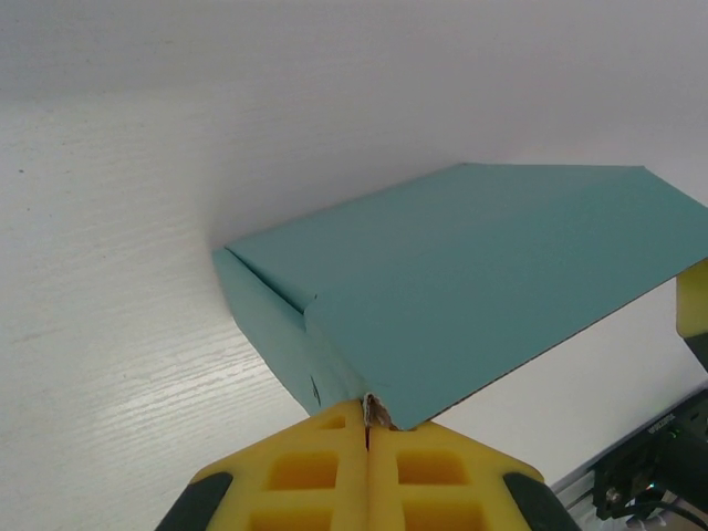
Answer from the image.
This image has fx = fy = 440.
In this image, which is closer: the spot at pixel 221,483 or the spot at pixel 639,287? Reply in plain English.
Between the spot at pixel 221,483 and the spot at pixel 639,287, the one closer to the camera is the spot at pixel 221,483.

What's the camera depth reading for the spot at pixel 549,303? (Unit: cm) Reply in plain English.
The camera sees the spot at pixel 549,303 at a depth of 10.2 cm.

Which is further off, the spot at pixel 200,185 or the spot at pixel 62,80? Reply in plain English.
Measured from the camera, the farther of the spot at pixel 200,185 and the spot at pixel 62,80 is the spot at pixel 200,185.

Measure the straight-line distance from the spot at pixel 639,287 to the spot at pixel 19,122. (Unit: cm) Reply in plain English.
Measured point to point, the spot at pixel 639,287 and the spot at pixel 19,122 are 20.3 cm apart.

